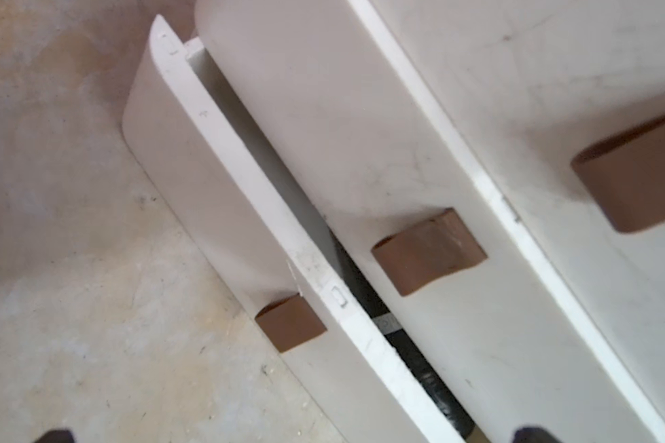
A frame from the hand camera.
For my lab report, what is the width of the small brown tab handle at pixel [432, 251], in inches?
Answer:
Maybe 0.8 inches.
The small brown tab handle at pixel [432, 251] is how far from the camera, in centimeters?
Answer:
Its depth is about 16.1 centimeters.
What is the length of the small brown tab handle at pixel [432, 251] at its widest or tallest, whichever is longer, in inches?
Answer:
It's about 1.4 inches long.
